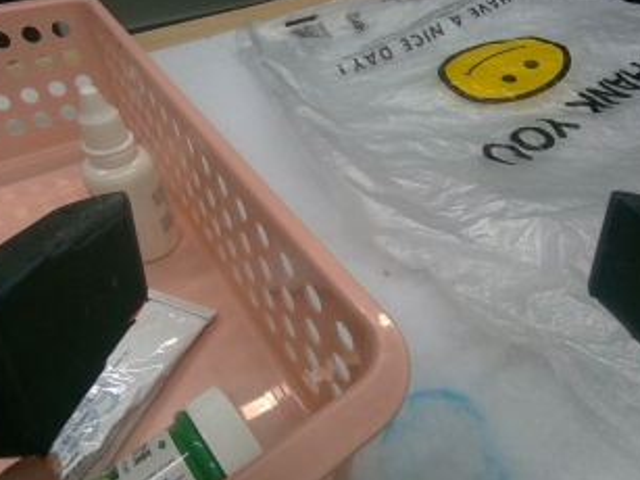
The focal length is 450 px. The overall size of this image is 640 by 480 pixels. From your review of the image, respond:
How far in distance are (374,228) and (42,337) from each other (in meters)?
0.192

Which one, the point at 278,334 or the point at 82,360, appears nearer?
the point at 82,360

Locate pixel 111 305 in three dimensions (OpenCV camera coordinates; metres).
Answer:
(-0.035, 0.011, 0.077)

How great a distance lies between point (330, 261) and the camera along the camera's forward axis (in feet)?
0.389

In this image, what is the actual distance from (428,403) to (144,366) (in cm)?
11.1

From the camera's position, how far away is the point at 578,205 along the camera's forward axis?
248mm

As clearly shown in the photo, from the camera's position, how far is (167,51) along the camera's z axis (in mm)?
404

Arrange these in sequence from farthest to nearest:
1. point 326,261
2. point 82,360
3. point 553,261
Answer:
point 553,261, point 326,261, point 82,360

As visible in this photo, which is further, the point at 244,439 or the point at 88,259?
the point at 244,439

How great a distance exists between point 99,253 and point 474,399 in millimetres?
152

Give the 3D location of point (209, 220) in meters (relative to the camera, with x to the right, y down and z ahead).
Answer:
(-0.048, -0.009, 0.199)

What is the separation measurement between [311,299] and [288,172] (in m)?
0.160

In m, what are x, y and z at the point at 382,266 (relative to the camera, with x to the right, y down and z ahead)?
(0.031, 0.013, 0.224)

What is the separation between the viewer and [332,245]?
0.769 feet

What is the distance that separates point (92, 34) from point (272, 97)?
0.398ft

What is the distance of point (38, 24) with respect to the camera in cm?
25.4

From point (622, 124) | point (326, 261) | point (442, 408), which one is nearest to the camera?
point (326, 261)

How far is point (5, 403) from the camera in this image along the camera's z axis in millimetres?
58

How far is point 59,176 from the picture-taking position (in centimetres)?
27.8

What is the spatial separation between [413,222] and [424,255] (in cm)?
2.4

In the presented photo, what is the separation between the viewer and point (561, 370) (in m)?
0.182

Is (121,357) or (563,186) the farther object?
(563,186)

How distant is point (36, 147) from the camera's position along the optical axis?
28.7 cm
